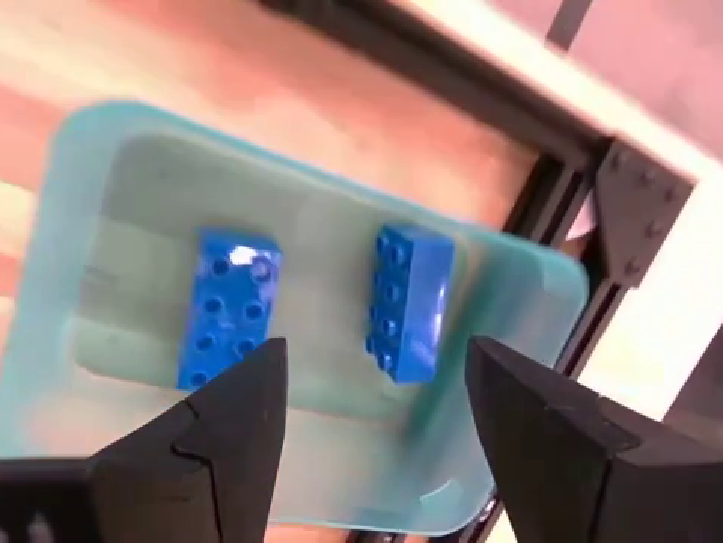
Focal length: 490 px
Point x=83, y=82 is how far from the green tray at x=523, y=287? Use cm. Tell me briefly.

The direct distance between the green tray at x=523, y=287 and point x=83, y=82 works out to 19.7cm.

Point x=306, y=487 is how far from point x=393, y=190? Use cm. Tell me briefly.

The direct distance between point x=393, y=190 and point x=306, y=487 works out to 16.6cm.

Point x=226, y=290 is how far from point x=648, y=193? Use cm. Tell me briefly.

The direct distance between point x=648, y=193 and point x=226, y=290 works out to 20.6cm.

